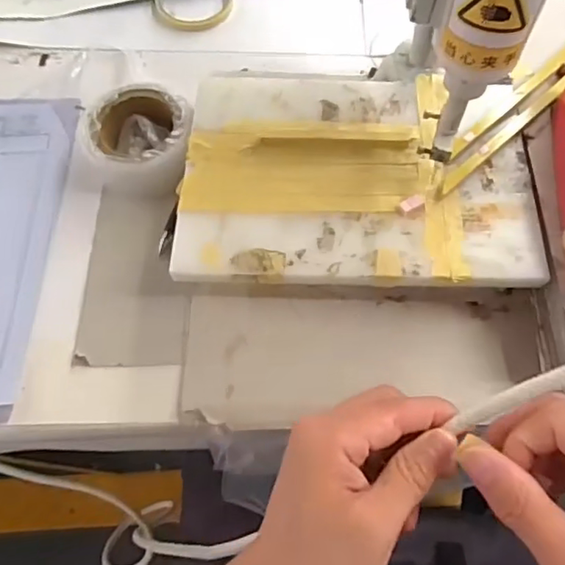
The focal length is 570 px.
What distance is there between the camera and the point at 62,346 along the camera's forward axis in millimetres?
491

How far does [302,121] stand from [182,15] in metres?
0.240

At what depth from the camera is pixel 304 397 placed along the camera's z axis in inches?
18.85

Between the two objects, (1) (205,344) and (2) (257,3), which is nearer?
(1) (205,344)

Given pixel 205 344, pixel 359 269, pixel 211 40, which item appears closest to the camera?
pixel 359 269

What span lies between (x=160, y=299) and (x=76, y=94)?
0.246m

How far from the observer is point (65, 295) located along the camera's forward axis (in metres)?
0.509

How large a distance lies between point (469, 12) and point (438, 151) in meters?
0.139

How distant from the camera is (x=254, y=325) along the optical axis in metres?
0.492

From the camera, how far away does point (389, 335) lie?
489 mm

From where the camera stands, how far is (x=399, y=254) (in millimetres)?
444

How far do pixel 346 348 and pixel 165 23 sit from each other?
409 millimetres

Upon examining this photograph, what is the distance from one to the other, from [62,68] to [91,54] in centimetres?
3.4

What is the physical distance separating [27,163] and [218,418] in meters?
0.305

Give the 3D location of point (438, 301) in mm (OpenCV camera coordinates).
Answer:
(136, 16, 489)

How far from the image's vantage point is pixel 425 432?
0.975 ft

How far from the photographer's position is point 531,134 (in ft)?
1.576

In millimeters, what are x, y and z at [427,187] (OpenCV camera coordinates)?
(122, -80, 460)

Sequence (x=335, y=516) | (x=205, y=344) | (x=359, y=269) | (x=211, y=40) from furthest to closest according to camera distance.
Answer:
(x=211, y=40) → (x=205, y=344) → (x=359, y=269) → (x=335, y=516)

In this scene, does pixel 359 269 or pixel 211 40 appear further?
pixel 211 40

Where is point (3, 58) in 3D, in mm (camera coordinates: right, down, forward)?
(-294, -239, 604)

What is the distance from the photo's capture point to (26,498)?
1.110m

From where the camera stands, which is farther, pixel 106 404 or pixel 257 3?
pixel 257 3
